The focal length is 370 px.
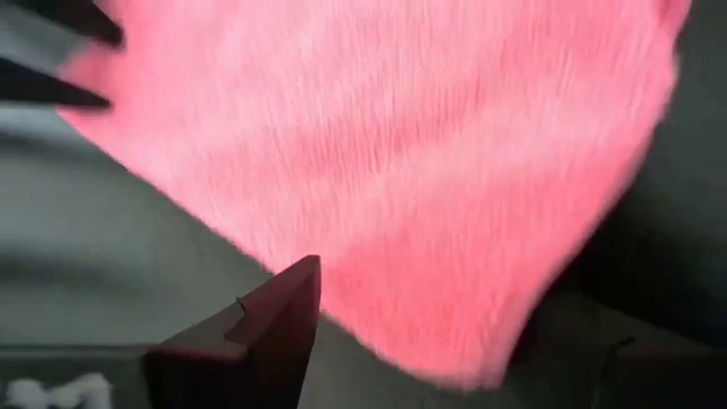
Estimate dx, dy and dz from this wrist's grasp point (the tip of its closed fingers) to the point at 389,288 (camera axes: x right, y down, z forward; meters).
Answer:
(-0.002, 0.010, 0.020)

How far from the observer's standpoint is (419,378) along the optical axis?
127 millimetres

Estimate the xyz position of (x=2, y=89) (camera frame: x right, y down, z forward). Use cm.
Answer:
(-19.1, -6.2, 19.2)

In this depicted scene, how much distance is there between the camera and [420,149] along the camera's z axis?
12.6 centimetres

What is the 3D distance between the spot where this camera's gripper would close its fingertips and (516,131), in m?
0.055

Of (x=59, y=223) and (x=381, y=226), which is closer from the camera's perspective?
(x=381, y=226)

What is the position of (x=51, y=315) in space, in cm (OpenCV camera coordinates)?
(-23.6, 8.1, 27.4)

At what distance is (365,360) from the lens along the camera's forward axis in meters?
0.139

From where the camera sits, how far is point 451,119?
0.398 ft

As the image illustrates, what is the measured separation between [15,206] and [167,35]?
0.818 feet

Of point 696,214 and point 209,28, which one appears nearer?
point 696,214

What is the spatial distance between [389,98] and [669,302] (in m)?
0.103

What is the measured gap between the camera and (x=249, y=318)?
0.066 metres

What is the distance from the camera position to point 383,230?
5.17 inches

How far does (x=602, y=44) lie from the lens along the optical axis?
102 millimetres

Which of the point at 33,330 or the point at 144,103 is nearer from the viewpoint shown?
the point at 144,103

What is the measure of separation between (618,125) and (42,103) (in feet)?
0.900

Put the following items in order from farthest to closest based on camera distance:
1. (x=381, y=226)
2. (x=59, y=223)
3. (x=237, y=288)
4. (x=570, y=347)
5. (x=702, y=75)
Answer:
(x=59, y=223), (x=237, y=288), (x=381, y=226), (x=702, y=75), (x=570, y=347)

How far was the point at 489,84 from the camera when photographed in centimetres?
11.6

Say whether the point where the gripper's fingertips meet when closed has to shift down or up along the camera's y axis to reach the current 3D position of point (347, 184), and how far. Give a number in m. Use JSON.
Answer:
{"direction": "up", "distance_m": 0.027}

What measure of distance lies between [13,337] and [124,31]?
0.278 meters

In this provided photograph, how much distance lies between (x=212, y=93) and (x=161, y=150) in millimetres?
48

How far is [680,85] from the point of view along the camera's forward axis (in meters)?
0.094

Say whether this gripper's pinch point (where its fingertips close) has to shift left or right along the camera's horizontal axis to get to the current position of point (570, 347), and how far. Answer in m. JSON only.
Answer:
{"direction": "right", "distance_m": 0.027}

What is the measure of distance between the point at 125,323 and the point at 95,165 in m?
0.110

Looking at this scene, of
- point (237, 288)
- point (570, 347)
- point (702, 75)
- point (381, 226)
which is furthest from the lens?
point (237, 288)

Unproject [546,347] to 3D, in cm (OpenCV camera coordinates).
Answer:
(3.7, 2.8, 7.4)
